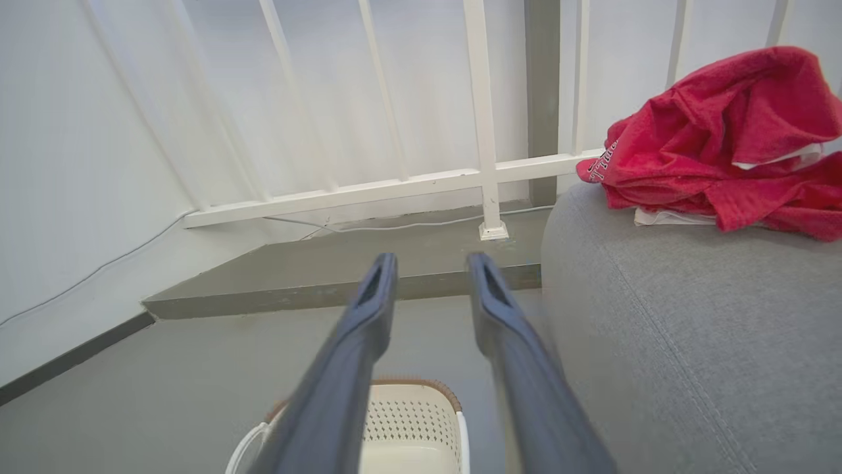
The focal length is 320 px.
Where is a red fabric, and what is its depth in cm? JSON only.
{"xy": [752, 107], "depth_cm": 24.4}
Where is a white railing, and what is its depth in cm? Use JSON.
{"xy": [554, 165], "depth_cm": 73.8}
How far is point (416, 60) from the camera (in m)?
0.874
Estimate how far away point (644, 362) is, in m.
0.258
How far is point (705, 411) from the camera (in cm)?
20.5
